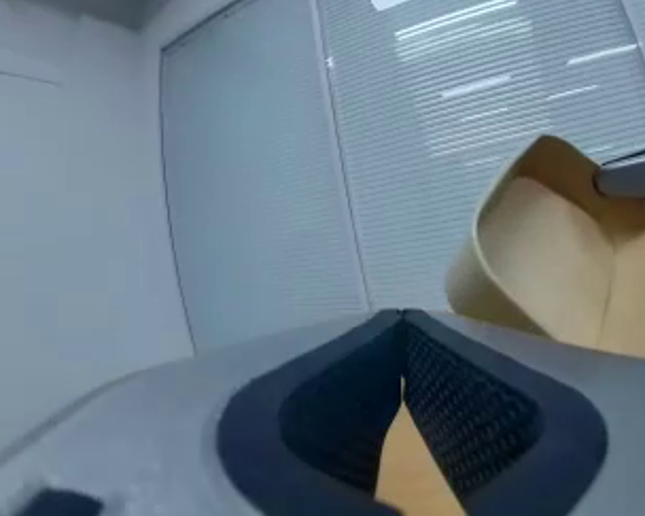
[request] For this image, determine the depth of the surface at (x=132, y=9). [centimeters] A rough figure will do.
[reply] Looking through the camera, the surface at (x=132, y=9) is about 161 centimeters away.
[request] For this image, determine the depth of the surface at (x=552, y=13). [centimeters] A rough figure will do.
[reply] Looking through the camera, the surface at (x=552, y=13) is about 63 centimeters away.
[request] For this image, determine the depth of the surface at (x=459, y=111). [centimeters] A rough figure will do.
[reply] Looking through the camera, the surface at (x=459, y=111) is about 87 centimeters away.
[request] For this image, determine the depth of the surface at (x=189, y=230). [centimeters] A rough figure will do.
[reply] Looking through the camera, the surface at (x=189, y=230) is about 168 centimeters away.
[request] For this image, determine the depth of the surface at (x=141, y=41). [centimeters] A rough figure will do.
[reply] Looking through the camera, the surface at (x=141, y=41) is about 169 centimeters away.
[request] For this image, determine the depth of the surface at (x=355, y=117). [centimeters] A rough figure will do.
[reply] Looking through the camera, the surface at (x=355, y=117) is about 107 centimeters away.
